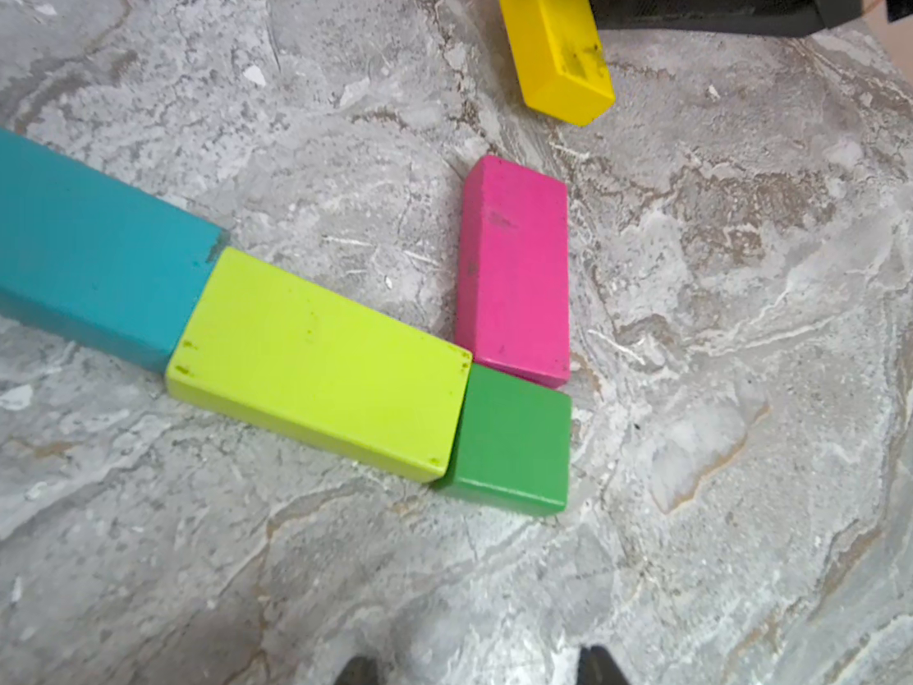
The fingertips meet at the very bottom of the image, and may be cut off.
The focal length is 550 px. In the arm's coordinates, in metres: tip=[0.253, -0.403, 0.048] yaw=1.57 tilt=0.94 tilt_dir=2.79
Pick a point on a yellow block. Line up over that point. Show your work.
Yellow block: pixel (557, 59)
Where the gripper would land: (417, 657)
Error right in the image: about 0.028 m
Error up in the image: about 0.150 m
Image right, in the arm's axes = (cos(yaw), sin(yaw)) = (cos(1.57), sin(1.57)) = (0.001, 1.000)
Image up, in the arm's axes = (-sin(yaw), cos(yaw)) = (-1.000, 0.001)
Move = error right * image right + error up * image up = 0.028 * (0.001, 1.000) + 0.150 * (-1.000, 0.001) = (-0.150, 0.028) m
New position = tip + move = (0.253, -0.403) + (-0.150, 0.028) = (0.103, -0.375) m
Distance to move = sqrt((-0.150)^2 + 0.028^2) = 0.153 m
Lined up before moving (within 0.02 m)? 0.153 >= 0.02, so no
